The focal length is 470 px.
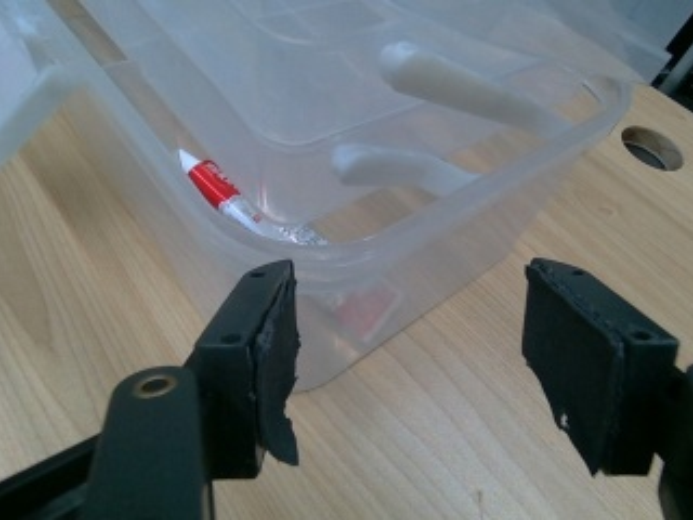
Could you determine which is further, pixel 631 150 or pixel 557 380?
pixel 631 150

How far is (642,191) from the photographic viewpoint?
0.312m

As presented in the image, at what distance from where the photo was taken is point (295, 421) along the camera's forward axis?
0.191 metres

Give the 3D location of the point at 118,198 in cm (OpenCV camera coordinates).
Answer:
(-11.5, -3.1, 24.5)

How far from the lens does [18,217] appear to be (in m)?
0.229

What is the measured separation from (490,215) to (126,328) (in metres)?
0.160

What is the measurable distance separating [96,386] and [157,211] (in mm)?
77

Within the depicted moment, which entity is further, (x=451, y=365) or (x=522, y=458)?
(x=451, y=365)

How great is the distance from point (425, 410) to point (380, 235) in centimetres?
10.7

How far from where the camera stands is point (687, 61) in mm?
1319

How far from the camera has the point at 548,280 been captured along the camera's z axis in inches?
3.49

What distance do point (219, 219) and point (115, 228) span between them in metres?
0.137

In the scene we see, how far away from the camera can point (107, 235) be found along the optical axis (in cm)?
23.0

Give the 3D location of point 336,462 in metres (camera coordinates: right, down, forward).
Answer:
(-0.003, 0.079, 0.184)

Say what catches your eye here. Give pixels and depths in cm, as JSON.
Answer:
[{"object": "red-and-white tube", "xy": [221, 191], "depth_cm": 23.0}]

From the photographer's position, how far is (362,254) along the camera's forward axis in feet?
0.401

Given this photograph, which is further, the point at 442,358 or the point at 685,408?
the point at 442,358

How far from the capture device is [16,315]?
0.201 metres
